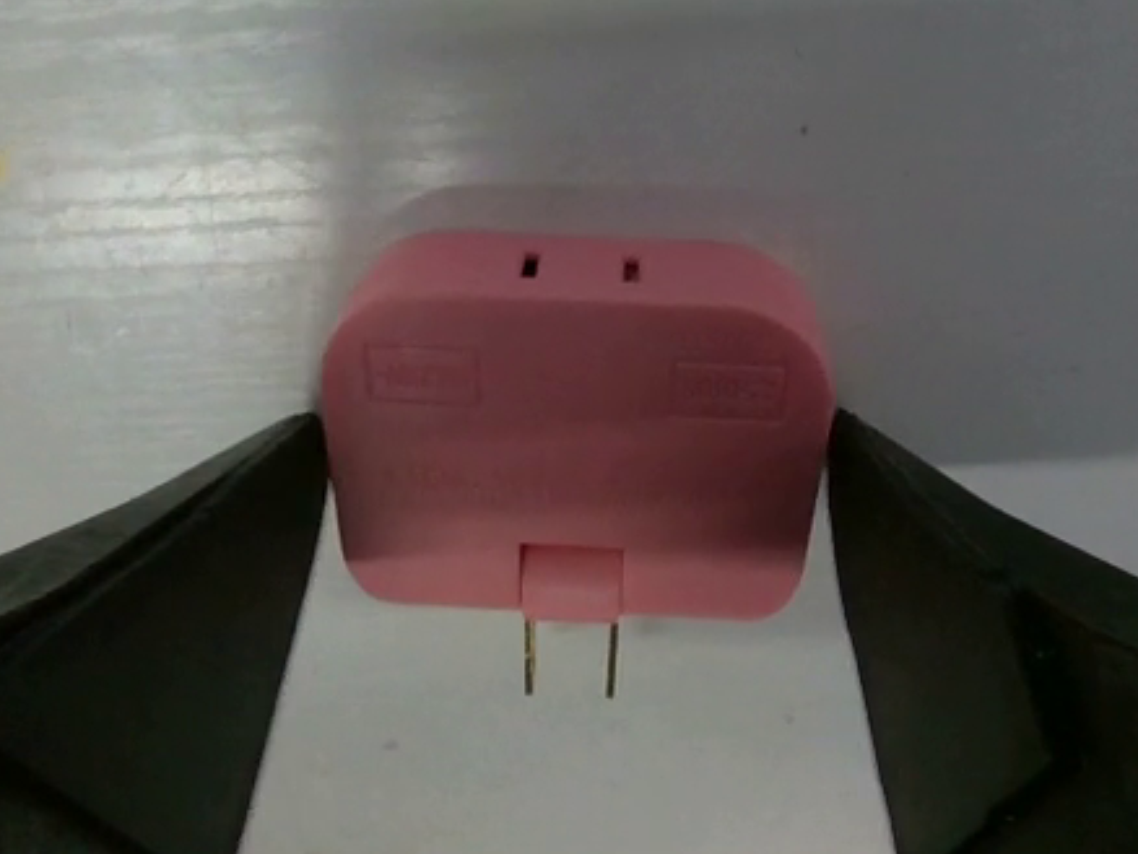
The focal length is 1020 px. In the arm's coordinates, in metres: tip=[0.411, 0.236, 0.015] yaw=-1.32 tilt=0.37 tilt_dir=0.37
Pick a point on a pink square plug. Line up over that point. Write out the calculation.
Pink square plug: pixel (575, 434)
Where the gripper would land: (571, 443)
Offset right in the picture ≈ 0.002 m
Offset up in the picture ≈ 0.012 m
Picture right, in the arm's axes = (cos(yaw), sin(yaw)) = (cos(-1.32), sin(-1.32)) = (0.248, -0.969)
Picture up, in the arm's axes = (-sin(yaw), cos(yaw)) = (0.969, 0.248)
Move = offset right × picture right + offset up × picture up = 0.002 × (0.248, -0.969) + 0.012 × (0.969, 0.248) = (0.012, 0.001) m
New position = tip + move = (0.411, 0.236) + (0.012, 0.001) = (0.423, 0.237) m
Length of the move = √(0.012² + 0.001²) = 0.012 m
Lined up before the move (within 0.02 m)? 0.012 < 0.02, so yes
